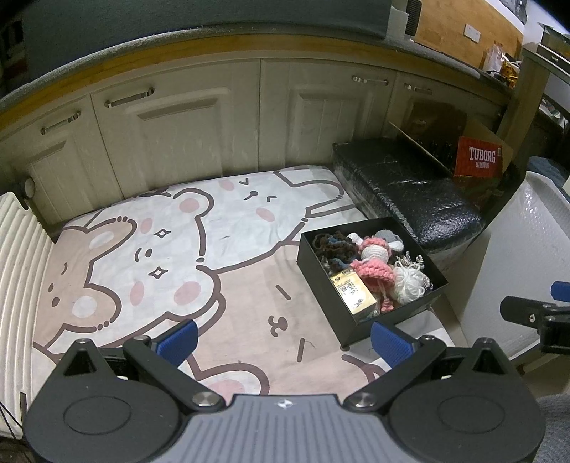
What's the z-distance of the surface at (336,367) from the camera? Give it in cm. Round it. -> The surface at (336,367) sits 35cm from the camera.
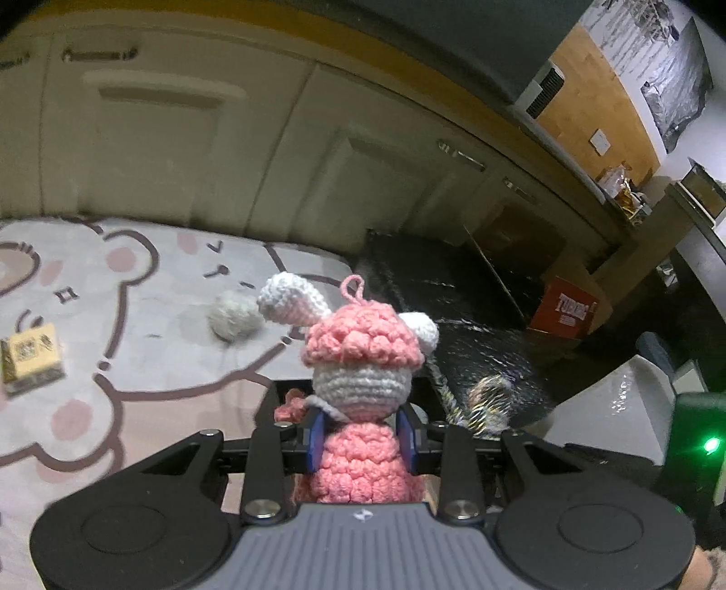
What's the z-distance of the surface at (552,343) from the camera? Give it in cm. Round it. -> The surface at (552,343) sits 60cm from the camera.
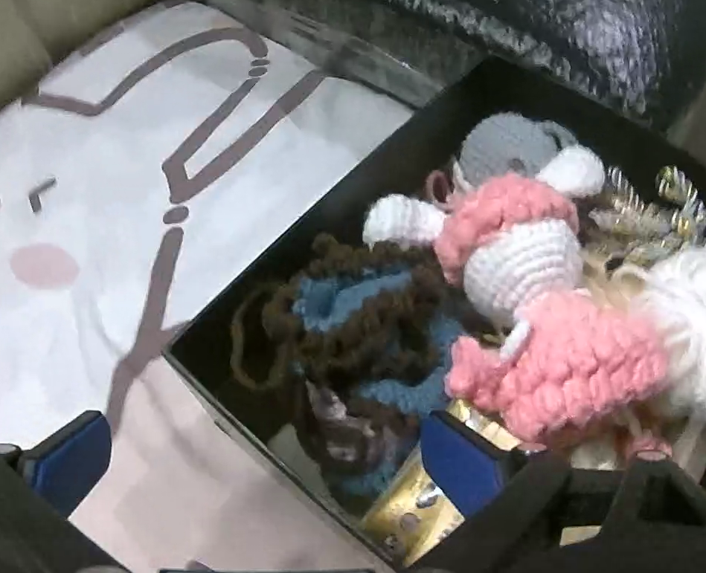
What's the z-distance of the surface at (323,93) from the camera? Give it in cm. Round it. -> The surface at (323,93) sits 30cm from the camera.
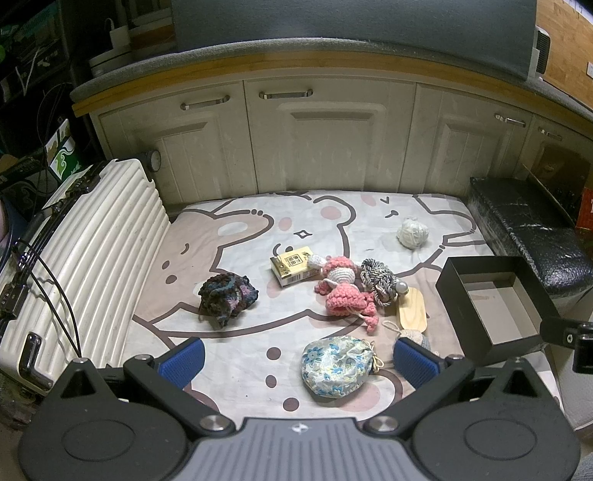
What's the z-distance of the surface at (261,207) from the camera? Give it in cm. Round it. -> The surface at (261,207) sits 66cm from the camera.
